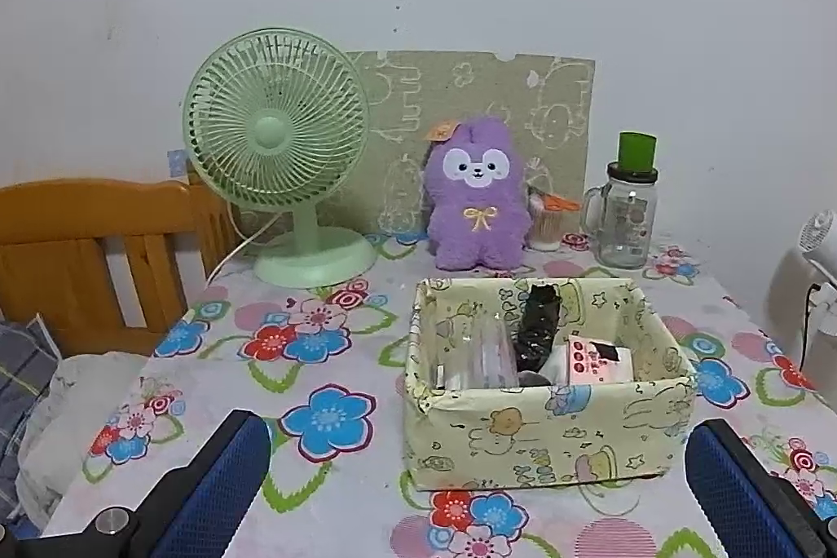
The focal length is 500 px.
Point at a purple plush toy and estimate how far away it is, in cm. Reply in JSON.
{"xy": [480, 219], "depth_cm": 65.1}
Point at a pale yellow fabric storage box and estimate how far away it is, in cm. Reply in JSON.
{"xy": [535, 436], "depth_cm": 31.1}
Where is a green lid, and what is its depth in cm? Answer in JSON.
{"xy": [634, 144], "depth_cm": 62.9}
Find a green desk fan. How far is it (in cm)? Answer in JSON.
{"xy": [276, 108], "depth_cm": 47.5}
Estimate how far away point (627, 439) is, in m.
0.323
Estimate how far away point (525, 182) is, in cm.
77.3
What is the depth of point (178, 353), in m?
0.465
